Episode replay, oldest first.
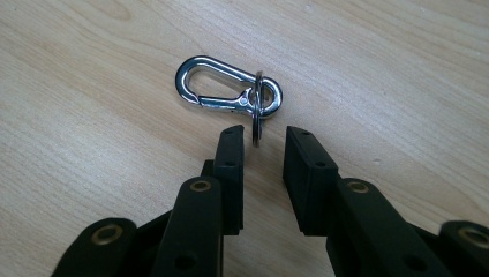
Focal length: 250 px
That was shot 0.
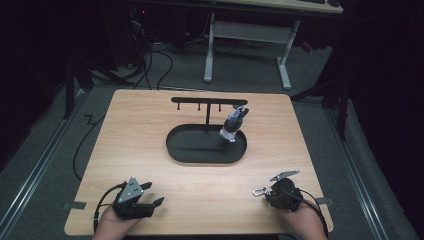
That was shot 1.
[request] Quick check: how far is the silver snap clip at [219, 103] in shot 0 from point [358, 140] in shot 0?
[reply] approx. 6.5 centimetres
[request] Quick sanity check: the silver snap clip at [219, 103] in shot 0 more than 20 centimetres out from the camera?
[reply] no
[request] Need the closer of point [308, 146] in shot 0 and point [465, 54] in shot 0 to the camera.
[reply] point [308, 146] in shot 0
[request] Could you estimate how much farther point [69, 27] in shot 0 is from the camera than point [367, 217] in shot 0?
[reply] approx. 6.1 centimetres
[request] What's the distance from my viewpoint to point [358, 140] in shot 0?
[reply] approx. 11.3 centimetres
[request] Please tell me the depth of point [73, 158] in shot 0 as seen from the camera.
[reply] approx. 11.2 centimetres
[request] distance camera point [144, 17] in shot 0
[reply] approx. 12.0 centimetres
